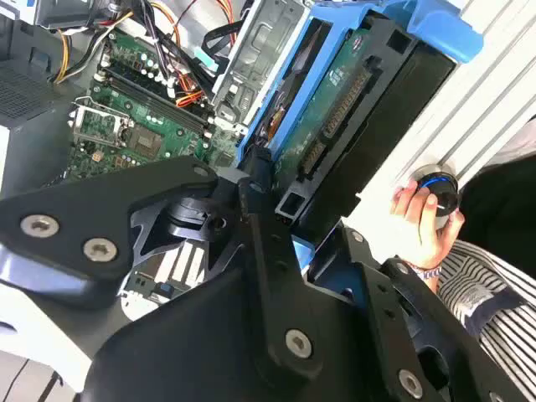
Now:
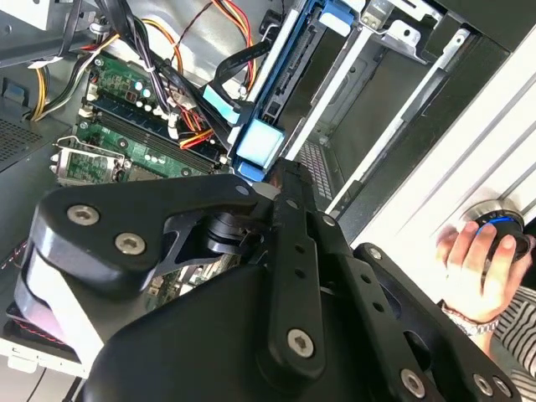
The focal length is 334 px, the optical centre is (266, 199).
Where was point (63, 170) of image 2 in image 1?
[78, 126]
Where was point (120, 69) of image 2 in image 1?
[128, 43]
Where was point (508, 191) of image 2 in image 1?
[446, 157]
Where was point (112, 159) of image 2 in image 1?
[119, 118]
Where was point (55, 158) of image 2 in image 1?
[73, 115]
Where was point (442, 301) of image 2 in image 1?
[397, 256]
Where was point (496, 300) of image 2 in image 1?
[432, 248]
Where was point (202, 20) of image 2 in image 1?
[196, 6]
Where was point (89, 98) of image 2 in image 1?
[103, 65]
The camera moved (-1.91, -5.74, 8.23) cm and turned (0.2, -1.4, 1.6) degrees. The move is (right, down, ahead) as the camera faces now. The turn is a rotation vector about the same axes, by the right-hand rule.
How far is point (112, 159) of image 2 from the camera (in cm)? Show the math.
In image 1: (119, 118)
Lens distortion: small
Corrected for the turn = (119, 118) rotated by (-0.2, 1.4, -1.6) degrees = (127, 124)
Disparity in y = 124 - 159 = -35 px
Pixels from centre = 124 - 199 = -75 px
Depth = (focal length × move down - pixels from centre × move ahead) / disparity = (334 × (-5.74) - (-75) × 8.23) / (-35) = (-1917.16 - (-617.25)) / (-35) = -1299.91 / (-35) = 37.1 cm
